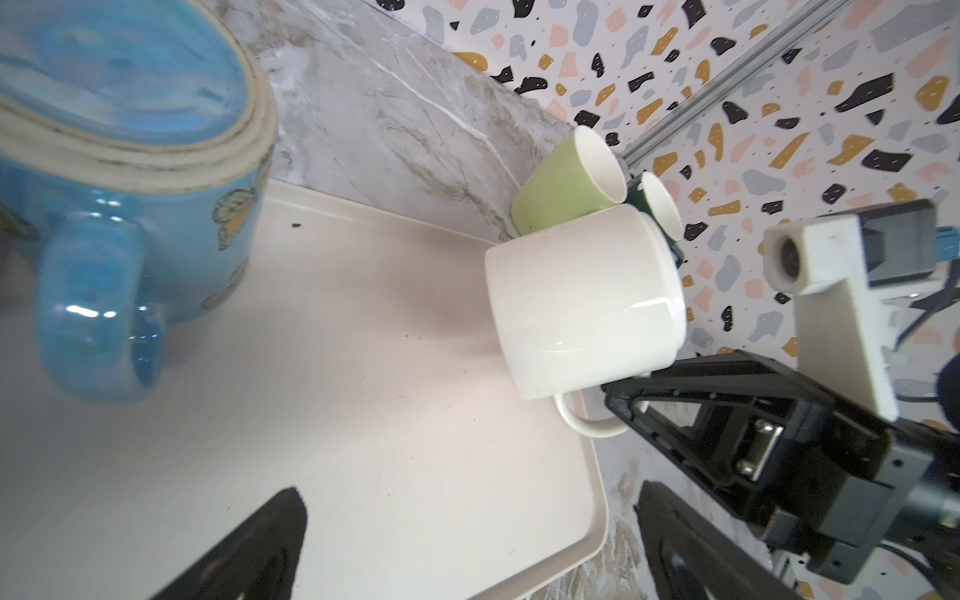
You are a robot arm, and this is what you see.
gripper has to go left to reach the blue butterfly mug near 138,107?
yes

To have my jaws aim straight at the handle near 101,334, which way in my camera view: up or down?
up

How far do I need to slide sideways to line up with the tray near 338,386?
86 mm to the left

Should the hand be moved left or right to match up with the handle near 101,334?
left

How much more must the gripper move forward for its fingers to be level with the tray near 338,386?
108 mm

How far must the jaws travel forward to reach the level of the handle near 101,334?
19 mm

